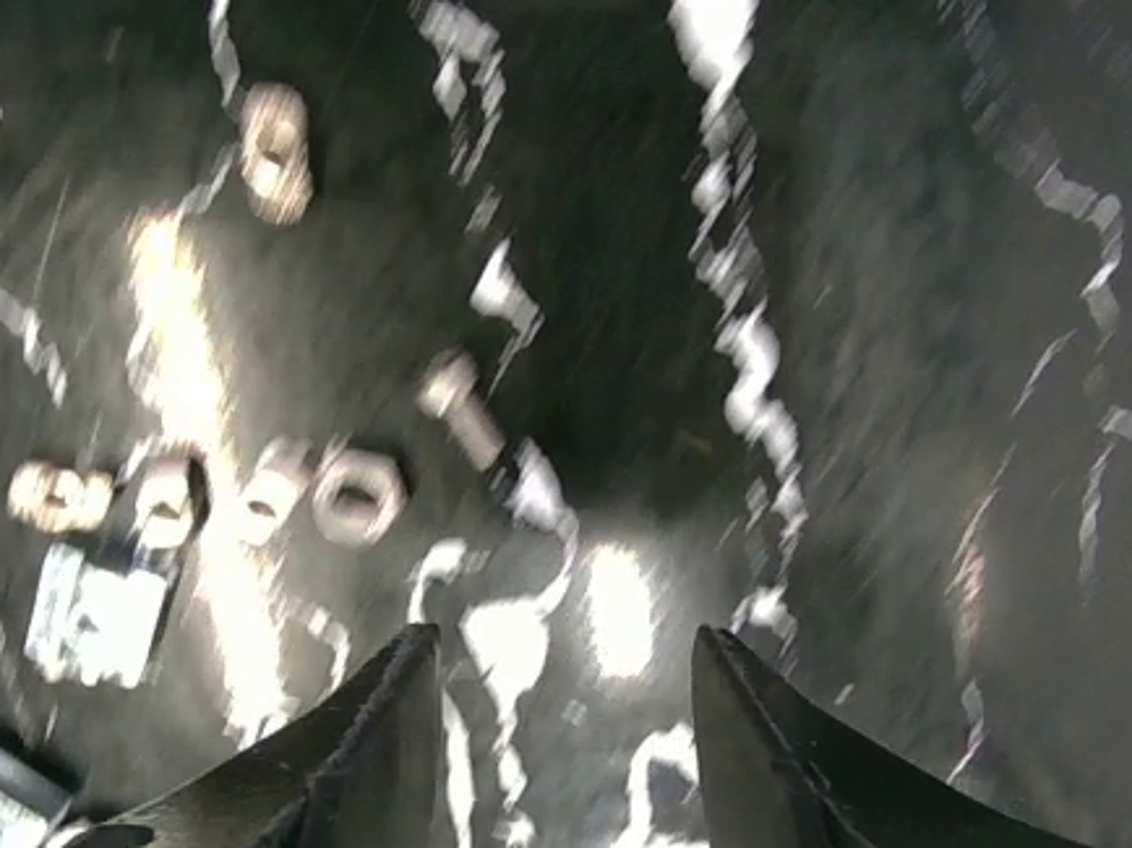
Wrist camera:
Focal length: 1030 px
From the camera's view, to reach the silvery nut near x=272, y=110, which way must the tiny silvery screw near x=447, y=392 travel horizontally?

Left.

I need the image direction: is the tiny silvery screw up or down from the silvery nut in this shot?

Down.

